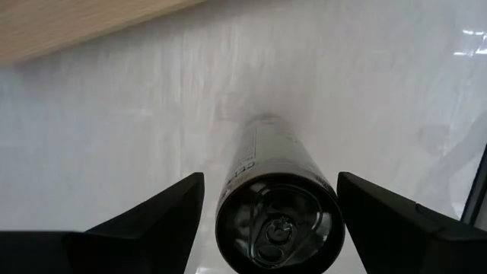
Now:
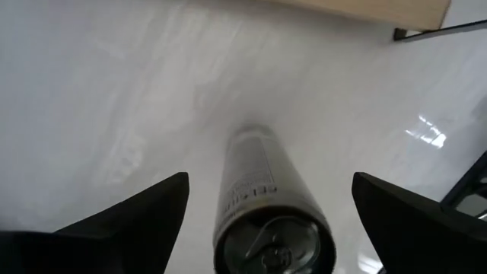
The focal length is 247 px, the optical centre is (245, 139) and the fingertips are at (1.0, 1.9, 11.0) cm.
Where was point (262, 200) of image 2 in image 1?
[242, 178]
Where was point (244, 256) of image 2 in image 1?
[246, 233]
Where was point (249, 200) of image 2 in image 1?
[232, 182]
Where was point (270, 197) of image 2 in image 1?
[248, 173]
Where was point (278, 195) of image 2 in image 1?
[256, 168]
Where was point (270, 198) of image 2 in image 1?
[248, 173]
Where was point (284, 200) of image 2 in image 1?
[261, 170]
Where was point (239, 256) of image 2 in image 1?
[240, 235]
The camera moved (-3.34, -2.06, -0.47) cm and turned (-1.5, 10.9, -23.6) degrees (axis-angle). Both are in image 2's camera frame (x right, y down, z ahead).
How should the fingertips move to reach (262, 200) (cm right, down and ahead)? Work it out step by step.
Same point in image 1: (242, 178)
Lens distortion: small
With the camera's turn undone = (242, 178) rotated by (1.5, -10.9, 23.6) degrees = (181, 158)
Shift in x = 181 - 262 = -81 px
Pixels from centre = 181 - 245 = -64 px
Depth = (focal length * move right - pixels from centre * move ahead) / shift = (247 * (-3.34) - (-64) * (-0.47)) / (-81) = (-824.98 - 30.08) / (-81) = -855.06 / (-81) = 10.6 cm
Right of the camera = (x - centre x) * depth / focal length = (262 - 245) * 10.6 / 247 = 0.7 cm
Down from the camera = (y - centre y) * depth / focal length = (200 - 139) * 10.6 / 247 = 2.6 cm
From the fingertips = (right, down, depth) - fingertips = (0.7, 2.6, 10.6) - (1.0, 1.9, 11.0) = (-0.3, 0.7, -0.4) cm
If I closed now, would that point be between the fingertips? yes
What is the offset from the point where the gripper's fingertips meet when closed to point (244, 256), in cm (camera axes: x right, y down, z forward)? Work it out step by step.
Same point in image 1: (246, 233)
Lens distortion: small
With the camera's turn undone = (246, 233) rotated by (1.5, -10.9, 23.6) degrees = (162, 211)
Shift in x = 162 - 244 = -82 px
Pixels from centre = 162 - 245 = -83 px
Depth = (focal length * move right - pixels from centre * move ahead) / shift = (247 * (-3.34) - (-83) * (-0.47)) / (-82) = (-824.98 - 39.01) / (-82) = -863.99 / (-82) = 10.5 cm
Right of the camera = (x - centre x) * depth / focal length = (244 - 245) * 10.5 / 247 = 0.0 cm
Down from the camera = (y - centre y) * depth / focal length = (256 - 139) * 10.5 / 247 = 5.0 cm
From the fingertips = (right, down, depth) - fingertips = (0.0, 5.0, 10.5) - (1.0, 1.9, 11.0) = (-1.0, 3.1, -0.5) cm
If I closed now, would that point be between the fingertips? no
